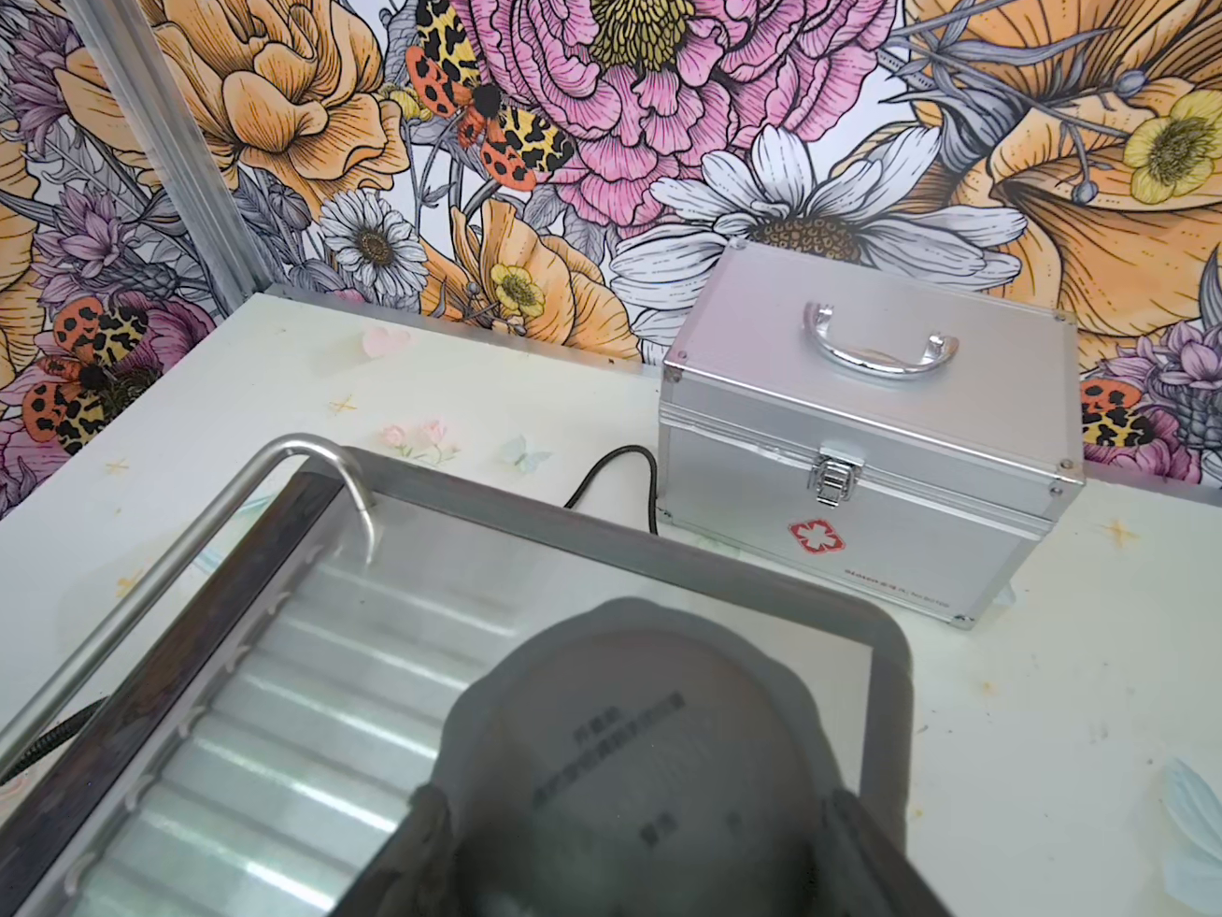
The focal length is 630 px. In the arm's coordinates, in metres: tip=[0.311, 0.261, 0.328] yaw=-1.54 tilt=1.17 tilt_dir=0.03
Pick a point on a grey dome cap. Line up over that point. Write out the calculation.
Grey dome cap: pixel (630, 748)
Where the gripper would land: (640, 819)
Error right in the image ≈ -0.001 m
Error up in the image ≈ 0.008 m
Image right, in the arm's axes = (cos(yaw), sin(yaw)) = (cos(-1.54), sin(-1.54)) = (0.031, -1.000)
Image up, in the arm's axes = (-sin(yaw), cos(yaw)) = (1.000, 0.031)
Move = error right × image right + error up × image up = -0.001 × (0.031, -1.000) + 0.008 × (1.000, 0.031) = (0.008, 0.001) m
New position = tip + move = (0.311, 0.261) + (0.008, 0.001) = (0.319, 0.262) m
Length of the move = √(0.008² + 0.001²) = 0.008 m
Already lined up (within 0.02 m)? 0.008 < 0.02, so yes
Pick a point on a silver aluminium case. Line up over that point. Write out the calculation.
Silver aluminium case: pixel (872, 436)
Where the gripper would land: (640, 819)
Error right in the image ≈ 0.143 m
Error up in the image ≈ 0.243 m
Image right, in the arm's axes = (cos(yaw), sin(yaw)) = (cos(-1.54), sin(-1.54)) = (0.031, -1.000)
Image up, in the arm's axes = (-sin(yaw), cos(yaw)) = (1.000, 0.031)
Move = error right × image right + error up × image up = 0.143 × (0.031, -1.000) + 0.243 × (1.000, 0.031) = (0.247, -0.135) m
New position = tip + move = (0.311, 0.261) + (0.247, -0.135) = (0.558, 0.126) m
Length of the move = √(0.247² + (-0.135)²) = 0.281 m
Already lined up (within 0.02 m)? 0.281 ≥ 0.02, so no
